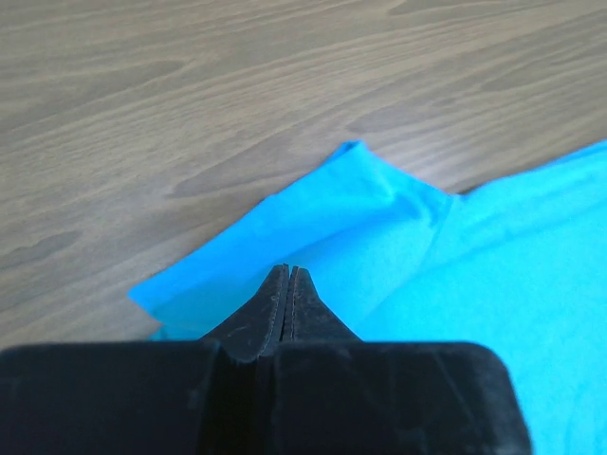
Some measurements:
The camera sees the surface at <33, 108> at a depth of 7.9 in.
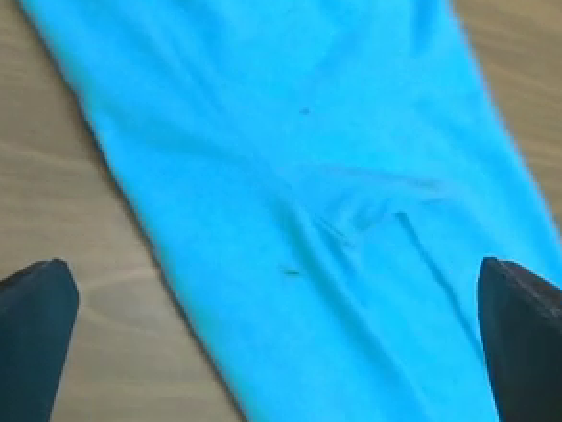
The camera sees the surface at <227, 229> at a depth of 13.6 in.
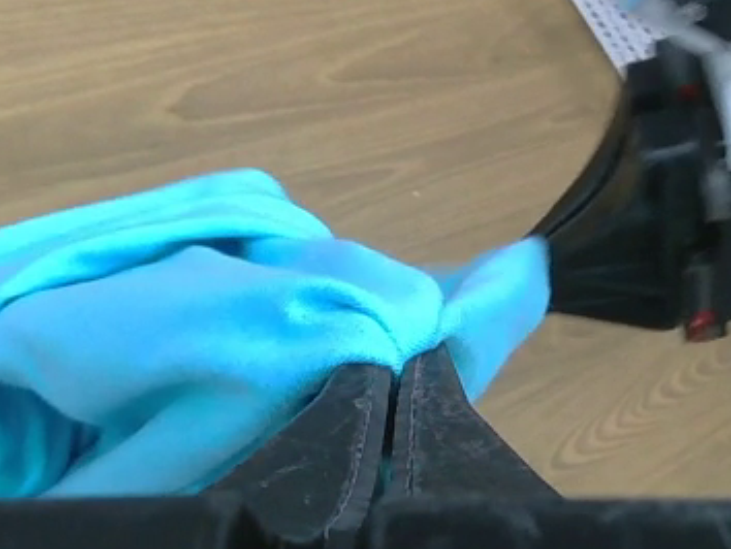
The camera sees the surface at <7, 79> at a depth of 17.3 in.
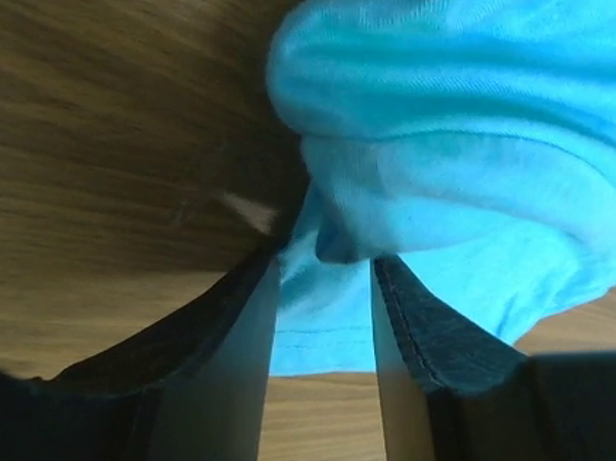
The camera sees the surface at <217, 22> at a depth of 3.9 in.
